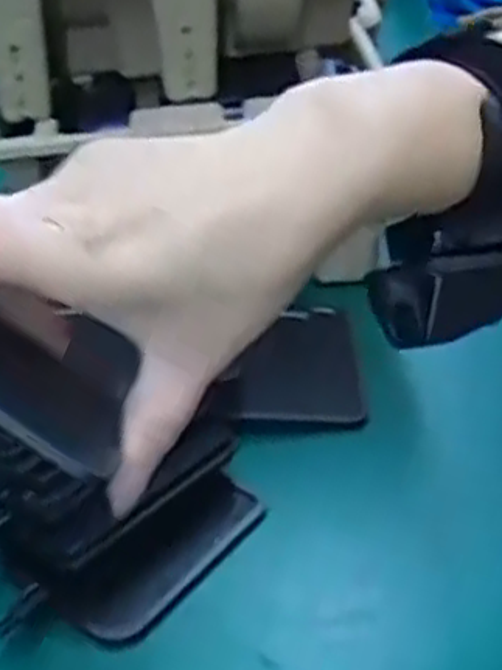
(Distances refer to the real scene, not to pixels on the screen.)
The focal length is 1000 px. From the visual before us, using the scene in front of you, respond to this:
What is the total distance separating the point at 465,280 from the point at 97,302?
0.12 m

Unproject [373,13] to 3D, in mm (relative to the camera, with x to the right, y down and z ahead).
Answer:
(78, -206, 643)

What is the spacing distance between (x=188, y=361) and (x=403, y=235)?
9.3cm

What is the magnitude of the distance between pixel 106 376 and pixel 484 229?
137 millimetres

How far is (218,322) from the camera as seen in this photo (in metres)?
0.29

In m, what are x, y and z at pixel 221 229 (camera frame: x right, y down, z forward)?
(-0.008, -0.030, 0.282)

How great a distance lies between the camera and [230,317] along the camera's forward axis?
11.38 inches

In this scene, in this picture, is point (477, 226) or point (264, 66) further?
point (264, 66)

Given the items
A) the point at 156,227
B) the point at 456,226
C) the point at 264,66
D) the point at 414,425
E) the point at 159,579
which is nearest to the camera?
the point at 156,227

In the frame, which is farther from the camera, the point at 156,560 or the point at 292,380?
the point at 292,380

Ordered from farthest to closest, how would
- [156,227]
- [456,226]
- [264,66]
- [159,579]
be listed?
[264,66], [159,579], [456,226], [156,227]

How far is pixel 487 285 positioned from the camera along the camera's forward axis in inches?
13.08

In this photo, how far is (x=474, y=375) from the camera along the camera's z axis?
0.49 m

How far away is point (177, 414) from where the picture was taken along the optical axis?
0.30m

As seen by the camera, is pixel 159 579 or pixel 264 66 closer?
pixel 159 579

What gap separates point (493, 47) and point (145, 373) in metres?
0.15

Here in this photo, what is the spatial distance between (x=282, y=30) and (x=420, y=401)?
22.2 centimetres

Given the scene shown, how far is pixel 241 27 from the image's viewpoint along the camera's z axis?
0.56 metres

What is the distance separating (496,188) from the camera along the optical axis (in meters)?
0.32

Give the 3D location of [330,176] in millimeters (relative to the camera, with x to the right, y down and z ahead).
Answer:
(22, -45, 286)

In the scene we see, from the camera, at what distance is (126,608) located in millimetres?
409

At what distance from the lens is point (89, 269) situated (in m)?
0.28
